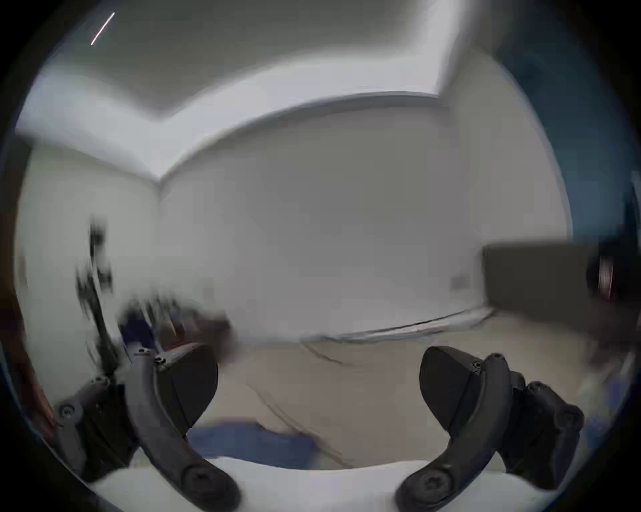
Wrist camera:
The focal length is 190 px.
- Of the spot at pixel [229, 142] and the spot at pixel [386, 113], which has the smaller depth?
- the spot at pixel [386, 113]
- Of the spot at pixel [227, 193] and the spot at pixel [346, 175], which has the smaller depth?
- the spot at pixel [346, 175]
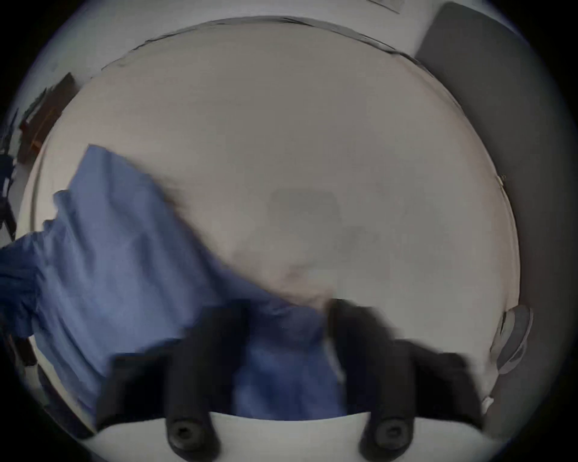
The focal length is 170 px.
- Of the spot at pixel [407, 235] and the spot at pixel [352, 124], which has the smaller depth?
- the spot at pixel [407, 235]
